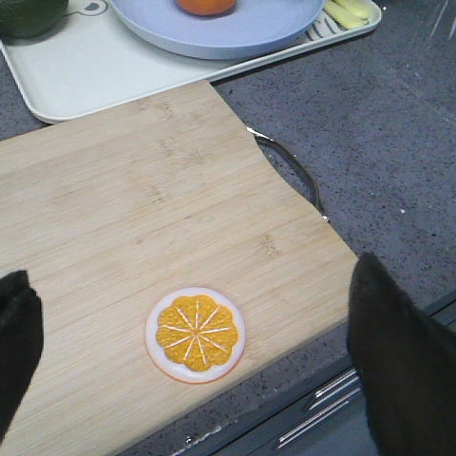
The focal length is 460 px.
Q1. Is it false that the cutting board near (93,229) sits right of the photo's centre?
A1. yes

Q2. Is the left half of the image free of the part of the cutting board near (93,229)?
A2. no

